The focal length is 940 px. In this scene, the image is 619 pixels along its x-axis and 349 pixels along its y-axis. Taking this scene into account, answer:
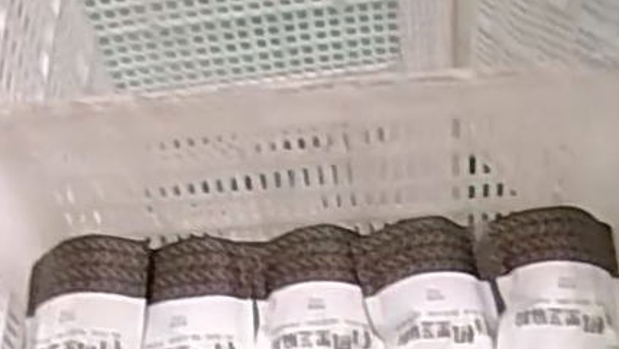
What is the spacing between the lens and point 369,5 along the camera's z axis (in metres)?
1.236

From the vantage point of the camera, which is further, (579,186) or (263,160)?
(579,186)

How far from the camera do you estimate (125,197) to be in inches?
34.32

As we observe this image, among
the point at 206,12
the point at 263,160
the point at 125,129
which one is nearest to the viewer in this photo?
the point at 263,160

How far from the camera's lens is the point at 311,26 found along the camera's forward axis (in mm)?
1265

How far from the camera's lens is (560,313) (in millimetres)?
825

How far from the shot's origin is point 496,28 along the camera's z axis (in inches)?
37.47

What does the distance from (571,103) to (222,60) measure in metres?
0.583

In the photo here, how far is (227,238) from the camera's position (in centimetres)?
92.7

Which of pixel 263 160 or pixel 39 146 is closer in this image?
pixel 263 160

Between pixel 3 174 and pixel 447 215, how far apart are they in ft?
1.367

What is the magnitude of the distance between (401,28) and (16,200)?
0.591 metres

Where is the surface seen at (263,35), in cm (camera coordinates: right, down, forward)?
(-6.0, -18.4, 126.2)

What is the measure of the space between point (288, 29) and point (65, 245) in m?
0.479

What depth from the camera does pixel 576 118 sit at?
84.2cm

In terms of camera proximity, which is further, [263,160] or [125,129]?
[125,129]

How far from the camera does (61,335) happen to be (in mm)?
870

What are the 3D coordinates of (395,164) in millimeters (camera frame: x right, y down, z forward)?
(82, -10, 896)

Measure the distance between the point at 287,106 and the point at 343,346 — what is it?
0.723 feet

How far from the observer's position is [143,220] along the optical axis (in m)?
0.921

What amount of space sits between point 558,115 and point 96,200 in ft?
1.416

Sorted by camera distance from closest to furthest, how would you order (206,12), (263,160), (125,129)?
1. (263,160)
2. (125,129)
3. (206,12)

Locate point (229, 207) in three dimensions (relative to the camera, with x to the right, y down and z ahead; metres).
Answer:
(-0.077, 0.032, 0.913)
